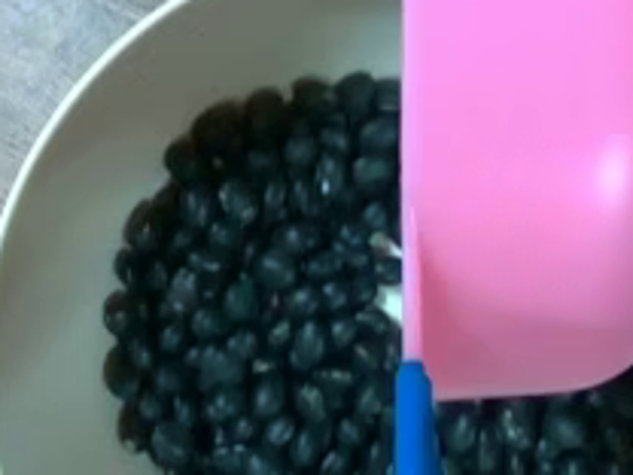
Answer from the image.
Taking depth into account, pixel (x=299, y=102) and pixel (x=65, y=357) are 8.1 cm apart.
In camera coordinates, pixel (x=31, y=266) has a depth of 21.3 cm.
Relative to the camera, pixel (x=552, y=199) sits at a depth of 11.5 cm.
